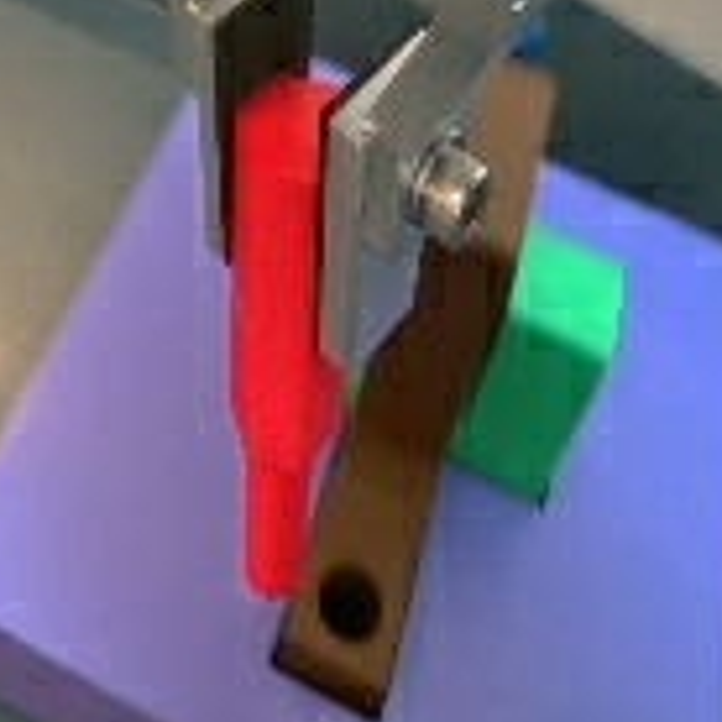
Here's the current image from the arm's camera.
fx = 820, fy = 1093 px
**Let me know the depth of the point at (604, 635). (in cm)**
25.5

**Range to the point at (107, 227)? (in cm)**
36.6

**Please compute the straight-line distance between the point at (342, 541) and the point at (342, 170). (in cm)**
13.2

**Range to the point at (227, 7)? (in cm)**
13.3

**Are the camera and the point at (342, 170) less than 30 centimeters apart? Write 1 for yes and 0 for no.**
1

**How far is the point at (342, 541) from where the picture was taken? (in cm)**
24.0

